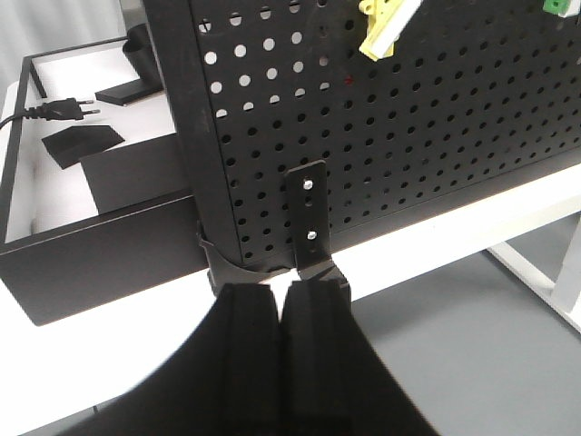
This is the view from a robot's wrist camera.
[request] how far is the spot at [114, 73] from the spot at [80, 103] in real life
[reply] ~13.0 centimetres
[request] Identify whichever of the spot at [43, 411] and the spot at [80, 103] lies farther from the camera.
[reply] the spot at [80, 103]
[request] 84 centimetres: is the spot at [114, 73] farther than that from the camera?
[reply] no
